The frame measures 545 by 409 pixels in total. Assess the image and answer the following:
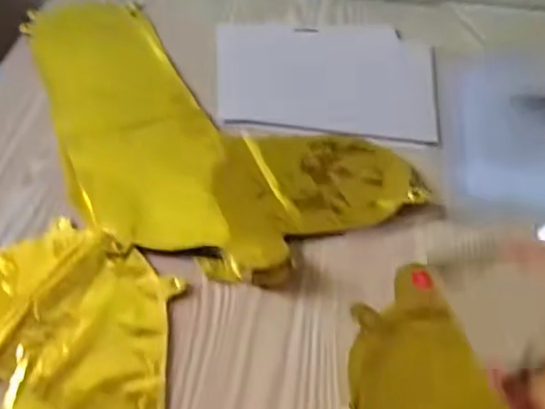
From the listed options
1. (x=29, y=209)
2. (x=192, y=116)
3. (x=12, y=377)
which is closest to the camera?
(x=12, y=377)

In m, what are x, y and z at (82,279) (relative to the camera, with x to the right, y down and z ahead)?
(-0.134, 0.053, 0.424)

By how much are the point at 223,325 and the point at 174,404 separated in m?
0.07

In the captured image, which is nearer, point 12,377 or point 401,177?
point 12,377

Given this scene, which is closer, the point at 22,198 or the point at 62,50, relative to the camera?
the point at 22,198

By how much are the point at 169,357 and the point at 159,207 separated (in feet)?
0.43

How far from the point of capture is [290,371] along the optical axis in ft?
1.26

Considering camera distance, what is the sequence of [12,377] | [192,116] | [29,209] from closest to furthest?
[12,377]
[29,209]
[192,116]

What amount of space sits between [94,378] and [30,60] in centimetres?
37.3

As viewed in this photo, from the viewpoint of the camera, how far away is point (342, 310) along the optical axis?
0.42 m

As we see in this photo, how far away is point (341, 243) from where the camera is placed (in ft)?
1.52

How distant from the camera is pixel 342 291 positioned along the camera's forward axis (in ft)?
1.42

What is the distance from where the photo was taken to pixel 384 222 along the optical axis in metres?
0.48

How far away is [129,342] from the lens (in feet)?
1.27

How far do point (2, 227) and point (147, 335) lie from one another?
15.6cm

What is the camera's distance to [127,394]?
0.36m

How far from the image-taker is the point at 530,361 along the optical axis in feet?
0.74

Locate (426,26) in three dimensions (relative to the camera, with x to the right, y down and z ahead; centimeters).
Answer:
(17.4, -20.1, 71.2)

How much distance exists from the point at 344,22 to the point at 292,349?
0.44 metres

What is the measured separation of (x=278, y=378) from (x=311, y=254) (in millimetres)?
102

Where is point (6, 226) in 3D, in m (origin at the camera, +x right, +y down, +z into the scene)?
(-0.204, 0.016, 0.462)

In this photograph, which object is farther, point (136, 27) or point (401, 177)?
point (136, 27)

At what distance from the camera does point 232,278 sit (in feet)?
1.41
